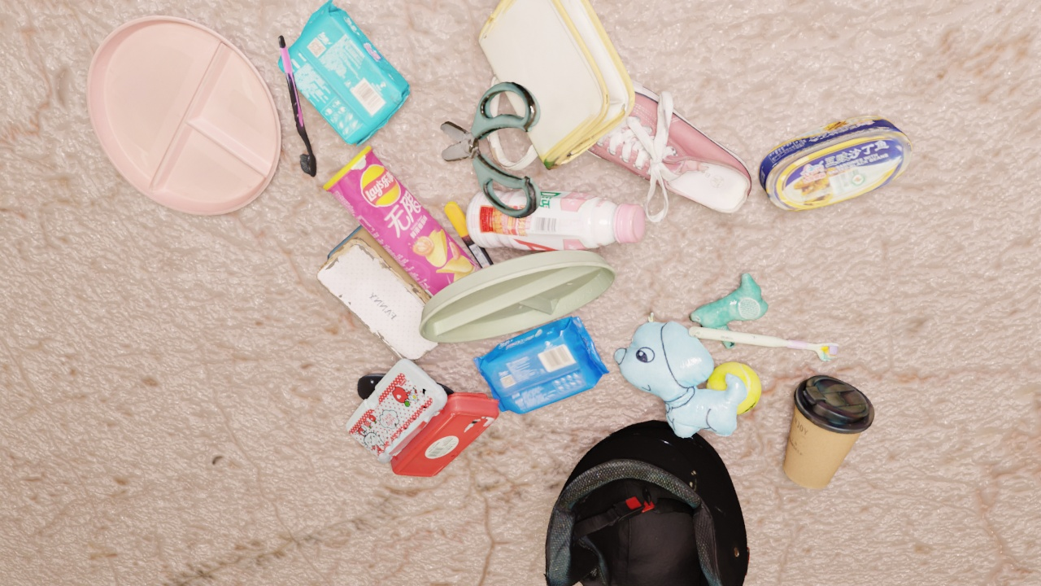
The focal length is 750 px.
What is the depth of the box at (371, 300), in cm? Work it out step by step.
Opposite edges: (334, 247), (434, 348)
Physical span across the view ≈ 17.5 cm
Apparent span = √((434 - 334)² + (348 - 247)²) = 142 px
Depth = focal length · physical span / apparent span = 750 · 17.5 / 142 = 92.4 cm
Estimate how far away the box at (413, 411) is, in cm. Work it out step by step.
Opposite edges: (358, 381), (479, 436)
Physical span across the view ≈ 17.5 cm
Apparent span = √((479 - 358)² + (436 - 381)²) = 133 px
Depth = focal length · physical span / apparent span = 750 · 17.5 / 133 = 98.7 cm
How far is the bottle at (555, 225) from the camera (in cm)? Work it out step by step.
Opposite edges: (466, 220), (645, 220)
Physical span across the view ≈ 19.6 cm
Apparent span = 645 - 466 = 179 px
Depth = focal length · physical span / apparent span = 750 · 19.6 / 179 = 82.1 cm
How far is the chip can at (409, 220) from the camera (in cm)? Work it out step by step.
Opposite edges: (344, 165), (452, 282)
Physical span across the view ≈ 18.7 cm
Apparent span = √((452 - 344)² + (282 - 165)²) = 159 px
Depth = focal length · physical span / apparent span = 750 · 18.7 / 159 = 88.2 cm
